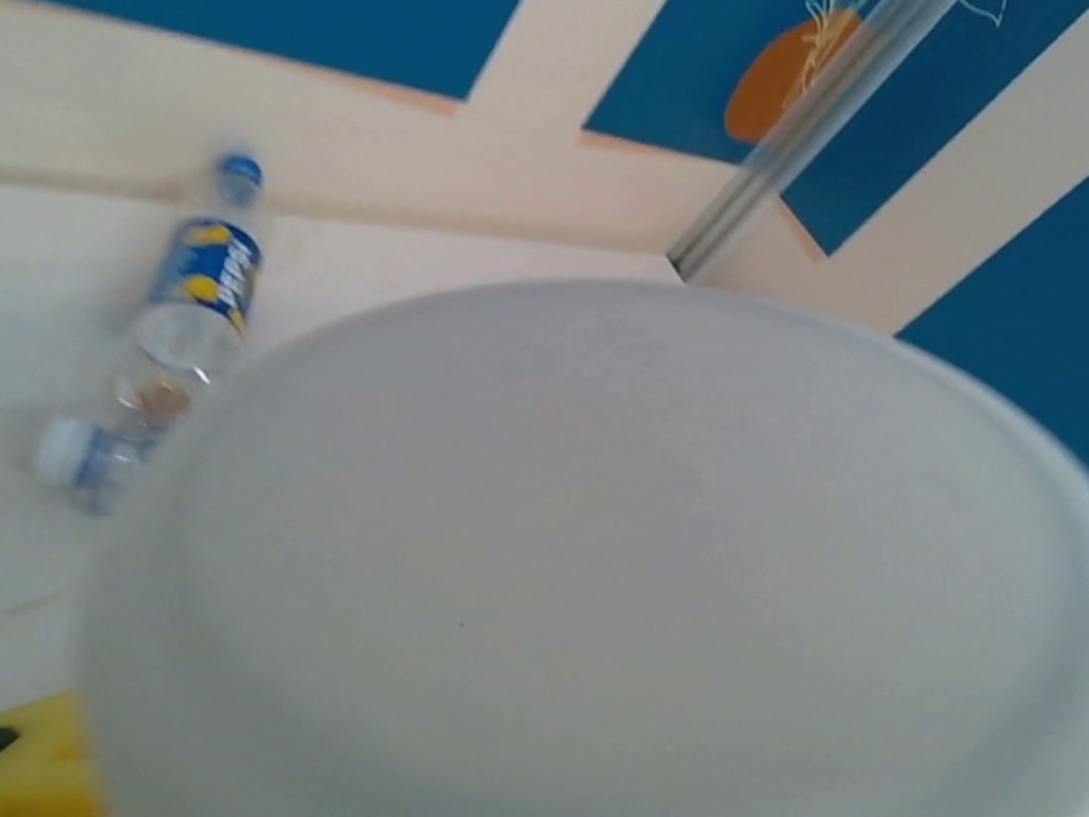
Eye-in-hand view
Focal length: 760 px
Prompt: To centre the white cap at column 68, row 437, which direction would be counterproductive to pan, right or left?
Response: right

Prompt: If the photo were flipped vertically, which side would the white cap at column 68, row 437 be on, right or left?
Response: left

